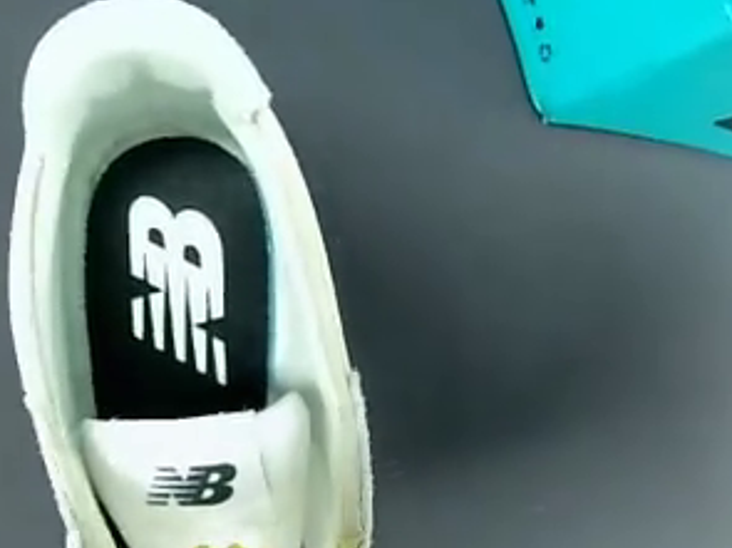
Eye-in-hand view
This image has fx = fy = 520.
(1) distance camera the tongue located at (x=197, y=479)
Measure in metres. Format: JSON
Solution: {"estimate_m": 0.110}
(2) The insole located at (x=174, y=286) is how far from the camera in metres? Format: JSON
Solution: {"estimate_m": 0.153}
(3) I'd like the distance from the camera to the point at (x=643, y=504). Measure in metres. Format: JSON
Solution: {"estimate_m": 0.274}
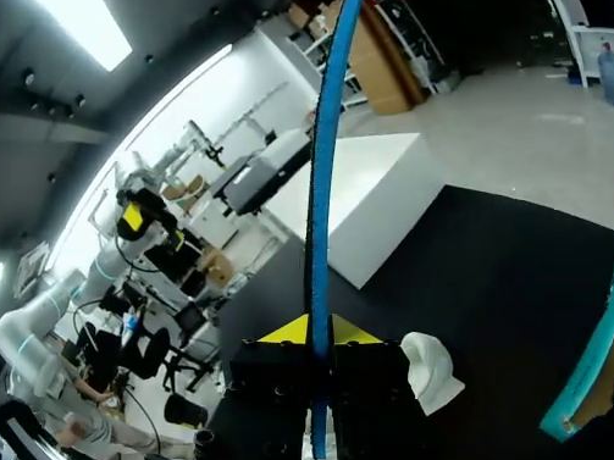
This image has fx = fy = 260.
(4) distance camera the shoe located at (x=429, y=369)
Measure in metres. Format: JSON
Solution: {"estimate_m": 0.221}
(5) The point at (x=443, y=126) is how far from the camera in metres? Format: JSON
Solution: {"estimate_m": 2.139}
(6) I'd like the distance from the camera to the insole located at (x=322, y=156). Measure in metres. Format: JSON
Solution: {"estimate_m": 0.081}
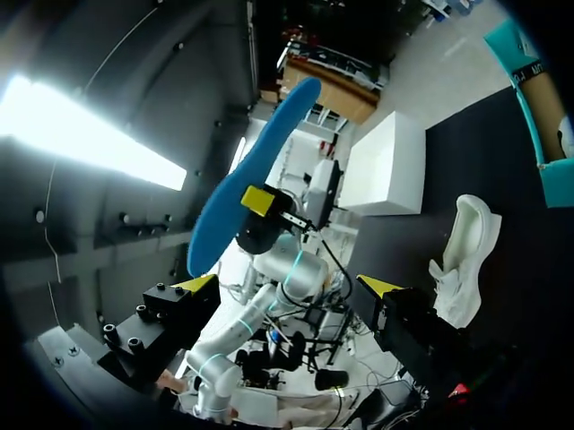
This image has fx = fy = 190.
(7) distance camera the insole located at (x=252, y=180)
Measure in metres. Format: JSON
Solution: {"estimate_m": 0.197}
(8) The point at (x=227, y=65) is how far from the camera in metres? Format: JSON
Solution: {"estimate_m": 3.074}
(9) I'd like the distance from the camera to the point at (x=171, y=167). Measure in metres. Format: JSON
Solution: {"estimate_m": 1.927}
